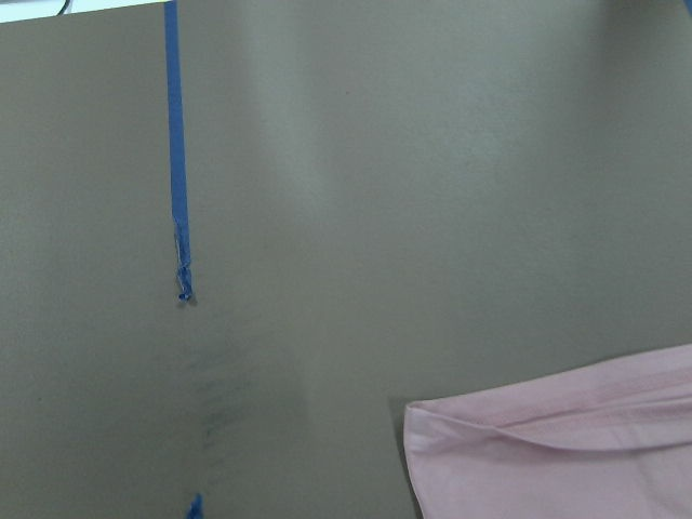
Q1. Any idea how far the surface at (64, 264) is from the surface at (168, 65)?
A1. 164 mm.

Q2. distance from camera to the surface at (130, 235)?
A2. 316 mm.

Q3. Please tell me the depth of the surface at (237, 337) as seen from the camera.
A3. 290 mm.

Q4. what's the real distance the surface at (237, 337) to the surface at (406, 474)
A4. 119 mm.

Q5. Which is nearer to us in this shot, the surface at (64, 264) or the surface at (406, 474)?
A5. The surface at (406, 474).

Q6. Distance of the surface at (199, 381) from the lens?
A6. 281 mm.

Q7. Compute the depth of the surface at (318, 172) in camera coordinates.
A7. 333 mm.

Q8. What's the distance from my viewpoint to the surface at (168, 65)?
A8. 369 mm.

